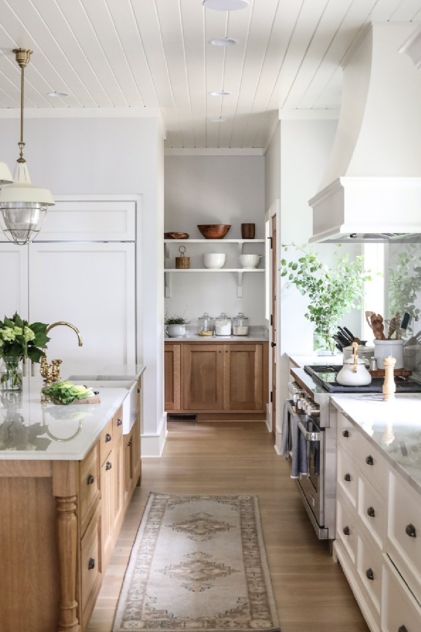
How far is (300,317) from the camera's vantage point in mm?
5633

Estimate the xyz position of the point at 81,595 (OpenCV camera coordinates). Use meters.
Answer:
(-0.48, 1.05, 2.68)

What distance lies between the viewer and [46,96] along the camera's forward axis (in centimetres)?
525

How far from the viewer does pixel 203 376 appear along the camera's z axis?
23.5 feet

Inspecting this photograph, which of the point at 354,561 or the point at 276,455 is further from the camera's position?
the point at 276,455

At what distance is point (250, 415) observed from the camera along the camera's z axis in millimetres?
7224

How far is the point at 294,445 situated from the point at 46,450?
1.94 m

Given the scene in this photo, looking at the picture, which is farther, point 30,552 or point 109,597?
point 109,597

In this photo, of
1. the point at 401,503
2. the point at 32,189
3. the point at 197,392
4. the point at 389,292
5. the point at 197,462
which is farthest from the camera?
the point at 197,392

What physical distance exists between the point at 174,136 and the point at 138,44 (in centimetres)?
281

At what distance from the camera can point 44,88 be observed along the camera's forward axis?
197 inches

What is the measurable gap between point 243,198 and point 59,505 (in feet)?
18.0

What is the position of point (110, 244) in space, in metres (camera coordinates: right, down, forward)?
(-0.80, -0.57, 5.74)

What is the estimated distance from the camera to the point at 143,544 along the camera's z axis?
155 inches

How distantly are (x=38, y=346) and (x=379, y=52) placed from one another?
2344 mm

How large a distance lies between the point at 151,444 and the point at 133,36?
127 inches

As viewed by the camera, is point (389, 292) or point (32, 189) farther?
point (389, 292)

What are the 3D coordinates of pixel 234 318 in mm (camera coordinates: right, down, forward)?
(254, 21, 7594)

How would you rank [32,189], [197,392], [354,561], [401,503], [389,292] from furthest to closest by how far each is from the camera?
[197,392] → [389,292] → [32,189] → [354,561] → [401,503]

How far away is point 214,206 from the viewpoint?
767 centimetres

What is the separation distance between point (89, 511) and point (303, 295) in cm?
303

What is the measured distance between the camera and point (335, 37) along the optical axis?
3.90 m

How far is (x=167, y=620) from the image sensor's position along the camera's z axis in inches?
120
